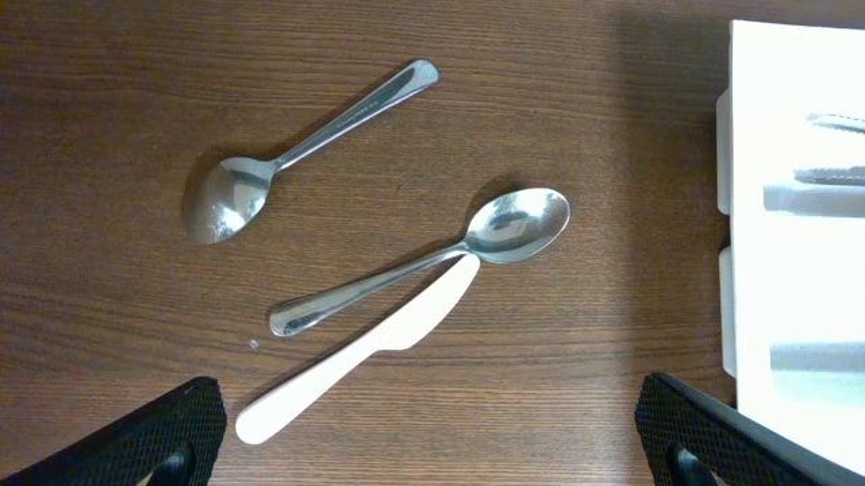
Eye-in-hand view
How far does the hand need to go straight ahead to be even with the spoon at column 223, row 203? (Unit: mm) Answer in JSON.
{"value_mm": 180}
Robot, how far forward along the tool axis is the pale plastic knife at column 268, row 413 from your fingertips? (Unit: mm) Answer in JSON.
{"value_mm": 120}
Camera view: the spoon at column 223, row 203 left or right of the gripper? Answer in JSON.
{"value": "left"}
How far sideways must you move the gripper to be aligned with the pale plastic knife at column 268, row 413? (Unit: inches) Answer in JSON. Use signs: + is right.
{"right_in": -3.9}
